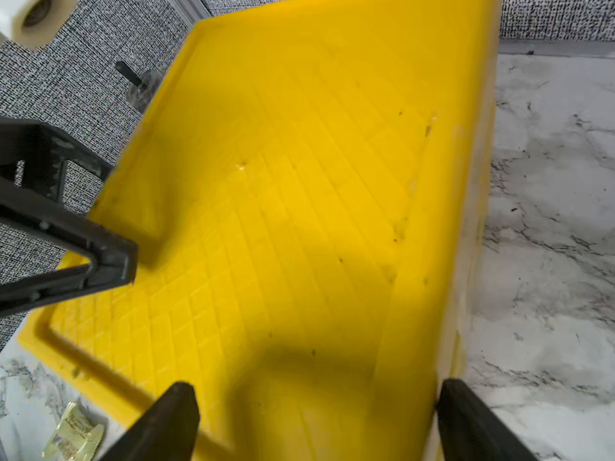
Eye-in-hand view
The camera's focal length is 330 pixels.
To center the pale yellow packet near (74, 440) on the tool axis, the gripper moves 28.2 centimeters left and 29.8 centimeters down.
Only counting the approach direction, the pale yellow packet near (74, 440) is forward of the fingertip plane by 16.5 centimeters.
